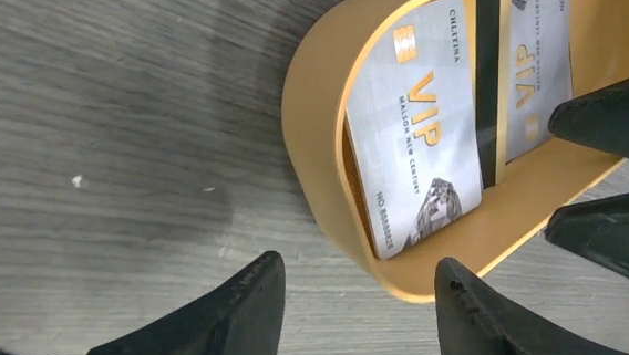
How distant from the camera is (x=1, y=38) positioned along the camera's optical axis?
0.121 meters

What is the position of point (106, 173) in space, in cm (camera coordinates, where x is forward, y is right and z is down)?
(14.1, -5.8, -0.1)

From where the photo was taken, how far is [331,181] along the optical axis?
0.433ft

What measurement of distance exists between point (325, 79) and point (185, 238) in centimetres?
7.0

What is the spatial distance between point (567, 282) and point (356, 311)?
16.6 cm

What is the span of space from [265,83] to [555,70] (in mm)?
137

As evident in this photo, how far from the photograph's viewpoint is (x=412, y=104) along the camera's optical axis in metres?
0.164

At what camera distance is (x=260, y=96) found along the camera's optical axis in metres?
0.156

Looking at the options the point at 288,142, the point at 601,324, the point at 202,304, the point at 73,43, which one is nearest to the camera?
the point at 202,304

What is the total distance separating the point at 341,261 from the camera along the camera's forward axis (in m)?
0.192

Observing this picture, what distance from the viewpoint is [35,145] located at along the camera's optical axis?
0.131m

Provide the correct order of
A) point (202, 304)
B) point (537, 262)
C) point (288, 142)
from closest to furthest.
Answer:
point (202, 304) < point (288, 142) < point (537, 262)

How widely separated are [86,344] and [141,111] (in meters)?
0.074

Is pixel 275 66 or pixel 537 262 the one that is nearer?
pixel 275 66

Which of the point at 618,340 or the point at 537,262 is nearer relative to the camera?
the point at 537,262

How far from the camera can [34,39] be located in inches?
4.90

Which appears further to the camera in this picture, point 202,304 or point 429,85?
point 429,85

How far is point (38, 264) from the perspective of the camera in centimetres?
13.9

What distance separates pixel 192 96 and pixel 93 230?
0.048 meters

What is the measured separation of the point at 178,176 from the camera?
150 mm

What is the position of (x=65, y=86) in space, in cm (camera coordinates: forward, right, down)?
(13.0, -6.3, -2.3)

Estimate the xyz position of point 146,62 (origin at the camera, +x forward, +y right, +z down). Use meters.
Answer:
(0.138, -0.045, -0.031)

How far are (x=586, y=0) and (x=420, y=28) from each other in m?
0.109
